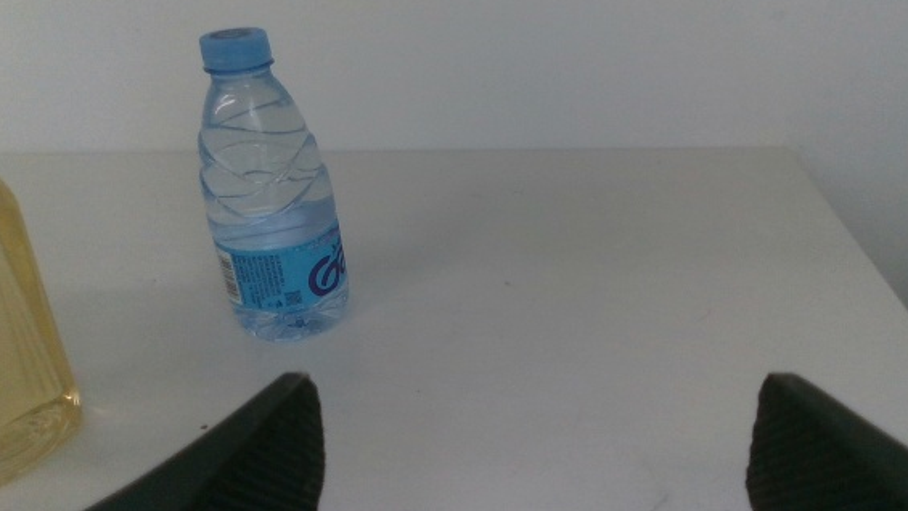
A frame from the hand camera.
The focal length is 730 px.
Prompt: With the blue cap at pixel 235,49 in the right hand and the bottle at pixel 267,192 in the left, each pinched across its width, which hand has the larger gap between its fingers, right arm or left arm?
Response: left arm

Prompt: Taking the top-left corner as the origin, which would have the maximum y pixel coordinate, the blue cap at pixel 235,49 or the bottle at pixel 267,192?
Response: the bottle

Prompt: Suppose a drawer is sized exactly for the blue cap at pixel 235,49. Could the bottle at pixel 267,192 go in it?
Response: no

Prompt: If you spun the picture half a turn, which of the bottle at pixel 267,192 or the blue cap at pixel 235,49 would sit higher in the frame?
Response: the bottle

